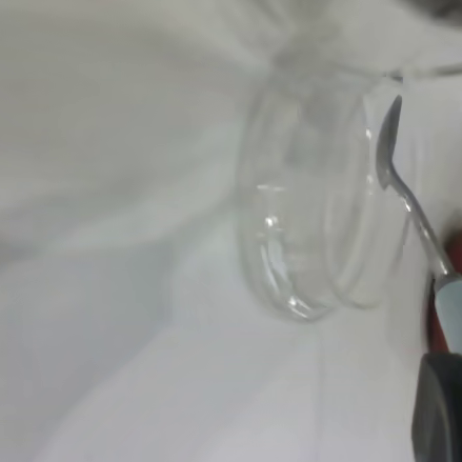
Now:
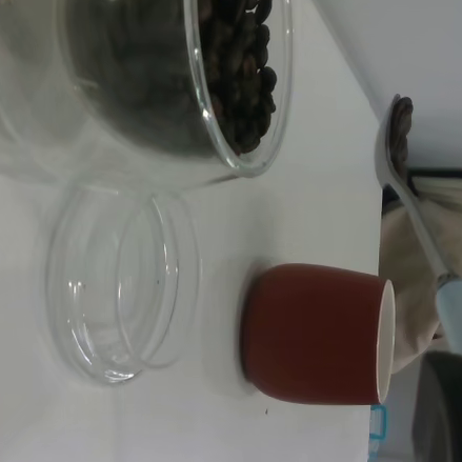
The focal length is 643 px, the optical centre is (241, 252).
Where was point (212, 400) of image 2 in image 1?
[396, 365]
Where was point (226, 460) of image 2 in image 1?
[403, 438]
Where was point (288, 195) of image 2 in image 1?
out of view
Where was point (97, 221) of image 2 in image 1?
[304, 115]
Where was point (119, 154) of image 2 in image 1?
[335, 36]
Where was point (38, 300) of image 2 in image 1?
[233, 198]
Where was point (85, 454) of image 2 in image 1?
[265, 400]
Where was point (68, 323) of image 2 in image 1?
[262, 236]
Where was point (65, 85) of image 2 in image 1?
out of view
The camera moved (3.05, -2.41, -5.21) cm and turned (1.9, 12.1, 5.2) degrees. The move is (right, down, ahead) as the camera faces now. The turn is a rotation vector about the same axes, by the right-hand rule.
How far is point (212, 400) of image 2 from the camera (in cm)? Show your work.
In image 1: (396, 365)
Lens distortion: small
Without the rotation = (396, 365) rotated by (-1.9, -12.1, -5.2) degrees = (268, 375)
Shift in x = 268 − 212 = 56 px
Pixels from centre = 268 − 241 = 27 px
Depth = (focal length × move right − pixels from centre × move ahead) ÷ shift = (643 × 3.05 − 27 × (-5.21)) ÷ 56 = (1961.15 − (-140.67)) ÷ 56 = 2101.82 ÷ 56 = 37.5 cm
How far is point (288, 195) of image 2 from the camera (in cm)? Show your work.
In image 1: out of view, so can't triangulate
Estimated depth ≈ 50.9 cm
